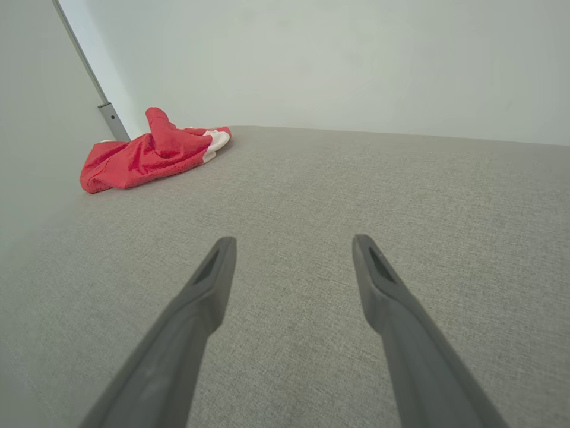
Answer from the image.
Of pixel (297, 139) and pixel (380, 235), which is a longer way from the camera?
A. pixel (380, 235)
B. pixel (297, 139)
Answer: B
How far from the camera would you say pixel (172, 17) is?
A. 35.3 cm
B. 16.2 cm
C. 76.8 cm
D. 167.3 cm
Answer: C
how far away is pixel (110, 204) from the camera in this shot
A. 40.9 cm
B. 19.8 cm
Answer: A
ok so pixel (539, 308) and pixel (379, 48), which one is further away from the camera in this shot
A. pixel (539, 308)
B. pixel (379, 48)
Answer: B
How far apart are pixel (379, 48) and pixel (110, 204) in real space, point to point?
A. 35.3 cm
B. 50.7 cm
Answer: B
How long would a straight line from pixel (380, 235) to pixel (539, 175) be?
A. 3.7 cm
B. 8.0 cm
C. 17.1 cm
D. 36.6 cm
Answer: C
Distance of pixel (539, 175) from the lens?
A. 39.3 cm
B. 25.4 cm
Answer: B
